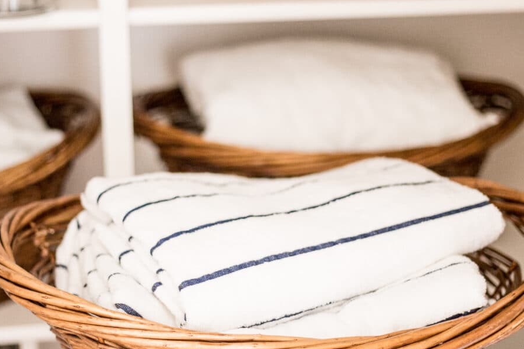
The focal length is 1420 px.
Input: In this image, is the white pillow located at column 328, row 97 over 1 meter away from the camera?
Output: Yes.
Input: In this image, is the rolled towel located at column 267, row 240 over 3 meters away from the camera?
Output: No.
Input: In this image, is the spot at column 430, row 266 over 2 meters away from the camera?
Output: No.
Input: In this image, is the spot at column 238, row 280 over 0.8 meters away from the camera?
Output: Yes.
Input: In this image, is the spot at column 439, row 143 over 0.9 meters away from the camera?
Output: Yes.
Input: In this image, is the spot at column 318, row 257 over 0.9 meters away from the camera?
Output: Yes.
